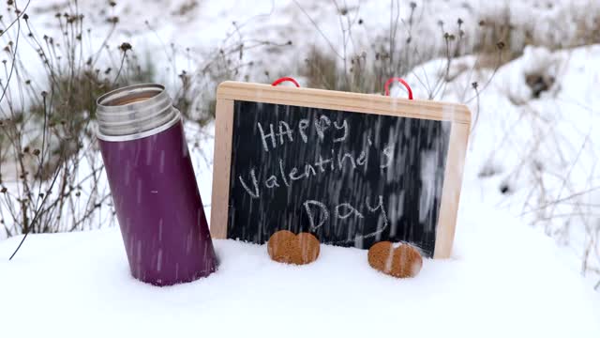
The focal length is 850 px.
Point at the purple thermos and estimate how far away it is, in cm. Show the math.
Pixel: (153, 186)
Edge pixels: (128, 86), (179, 282)
Size in pixels = sqrt((179 - 128)**2 + (282 - 86)**2) = 203 px
Real size ~ 16.0 cm
Depth = focal length * real size / size in pixels = 850 * 16.0 / 203 = 67.0 cm
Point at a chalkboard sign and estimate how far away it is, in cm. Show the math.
Pixel: (337, 166)
Edge pixels: (215, 157), (460, 177)
Size in pixels = sqrt((460 - 215)**2 + (177 - 157)**2) = 246 px
Real size ~ 21.8 cm
Depth = focal length * real size / size in pixels = 850 * 21.8 / 246 = 75.3 cm
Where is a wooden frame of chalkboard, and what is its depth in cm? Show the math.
Pixel: (341, 105)
Edge pixels: (216, 130), (463, 160)
Size in pixels = sqrt((463 - 216)**2 + (160 - 130)**2) = 249 px
Real size ~ 21.5 cm
Depth = focal length * real size / size in pixels = 850 * 21.5 / 249 = 73.4 cm
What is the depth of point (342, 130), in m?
0.744
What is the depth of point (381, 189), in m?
0.756
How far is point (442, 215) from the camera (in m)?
0.749
